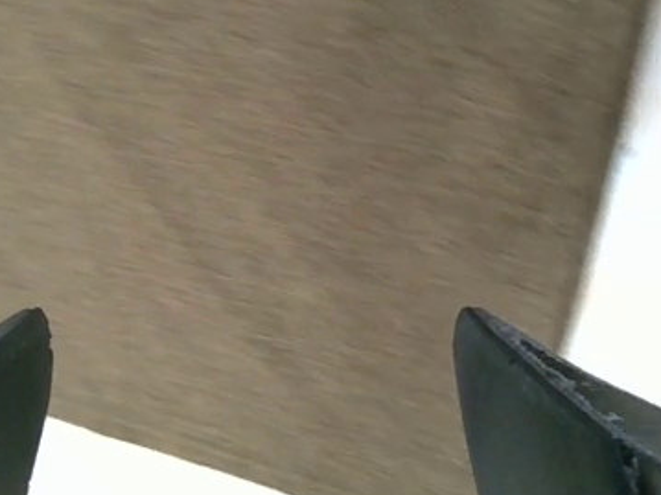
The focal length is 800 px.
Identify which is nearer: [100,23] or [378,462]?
[100,23]

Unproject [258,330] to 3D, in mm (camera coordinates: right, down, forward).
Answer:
(-23, 26, 255)

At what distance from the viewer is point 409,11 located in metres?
0.197

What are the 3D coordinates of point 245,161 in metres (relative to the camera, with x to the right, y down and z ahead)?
(-0.025, -0.025, 0.229)

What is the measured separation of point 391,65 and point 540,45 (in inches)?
1.45

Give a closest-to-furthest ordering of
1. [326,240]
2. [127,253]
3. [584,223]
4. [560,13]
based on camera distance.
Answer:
[560,13]
[584,223]
[326,240]
[127,253]

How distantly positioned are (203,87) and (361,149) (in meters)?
0.049

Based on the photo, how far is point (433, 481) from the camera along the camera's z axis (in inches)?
10.23

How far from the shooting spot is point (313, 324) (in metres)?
0.247

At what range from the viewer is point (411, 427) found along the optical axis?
9.95 inches

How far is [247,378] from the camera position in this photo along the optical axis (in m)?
0.266

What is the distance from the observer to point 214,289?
25.3 cm

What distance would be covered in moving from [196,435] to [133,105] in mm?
122

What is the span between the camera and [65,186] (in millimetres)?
254

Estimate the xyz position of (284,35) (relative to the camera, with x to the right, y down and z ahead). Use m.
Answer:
(-0.012, -0.056, 0.209)

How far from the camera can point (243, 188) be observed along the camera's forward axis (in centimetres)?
23.3

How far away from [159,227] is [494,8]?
121 mm

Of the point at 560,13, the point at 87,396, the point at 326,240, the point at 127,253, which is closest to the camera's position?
the point at 560,13

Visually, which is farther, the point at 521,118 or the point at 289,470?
the point at 289,470

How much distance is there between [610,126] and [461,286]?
5.9cm

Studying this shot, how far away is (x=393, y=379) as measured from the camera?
247 millimetres
